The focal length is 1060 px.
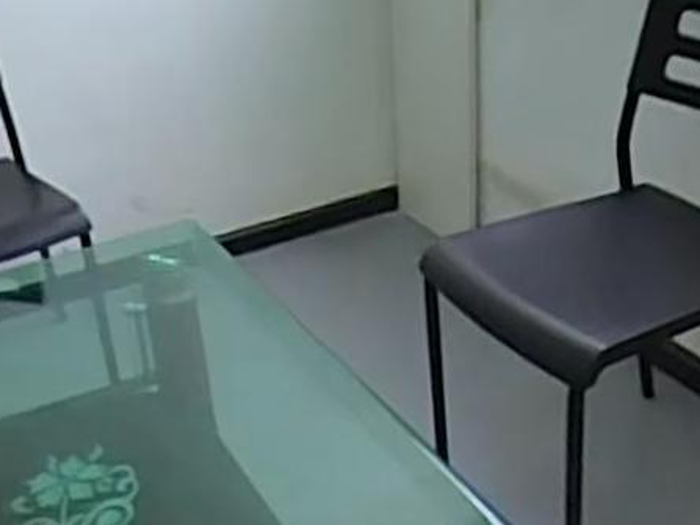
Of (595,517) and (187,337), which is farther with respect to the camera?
(595,517)

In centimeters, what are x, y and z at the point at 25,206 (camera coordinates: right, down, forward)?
(-62.3, -10.9, 199.5)

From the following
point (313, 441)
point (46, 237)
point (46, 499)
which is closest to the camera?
point (46, 499)

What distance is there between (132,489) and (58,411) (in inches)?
10.23

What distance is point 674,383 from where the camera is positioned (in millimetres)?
2016

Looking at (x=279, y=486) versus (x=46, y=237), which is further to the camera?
(x=46, y=237)

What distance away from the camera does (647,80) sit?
1540 mm

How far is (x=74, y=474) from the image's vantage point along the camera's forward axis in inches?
57.61

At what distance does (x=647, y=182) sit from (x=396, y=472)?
60.3cm

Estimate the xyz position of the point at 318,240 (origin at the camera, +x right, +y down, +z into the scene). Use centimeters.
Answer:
(-8.1, -5.6, 271.5)

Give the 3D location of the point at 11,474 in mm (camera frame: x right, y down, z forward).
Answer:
(-544, 341, 1666)

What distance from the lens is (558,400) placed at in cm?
206.8

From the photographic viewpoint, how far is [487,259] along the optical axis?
1592 millimetres

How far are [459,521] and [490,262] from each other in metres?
0.45

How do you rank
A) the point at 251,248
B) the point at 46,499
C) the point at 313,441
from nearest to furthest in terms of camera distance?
the point at 46,499
the point at 313,441
the point at 251,248

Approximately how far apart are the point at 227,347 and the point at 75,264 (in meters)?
0.90

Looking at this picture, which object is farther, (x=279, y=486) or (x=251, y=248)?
(x=251, y=248)

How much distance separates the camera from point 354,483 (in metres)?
1.64

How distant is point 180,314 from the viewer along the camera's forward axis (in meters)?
1.64

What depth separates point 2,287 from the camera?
2.40 metres

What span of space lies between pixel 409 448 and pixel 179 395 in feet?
1.21

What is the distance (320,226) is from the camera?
2688 millimetres

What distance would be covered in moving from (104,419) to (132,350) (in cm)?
12.0
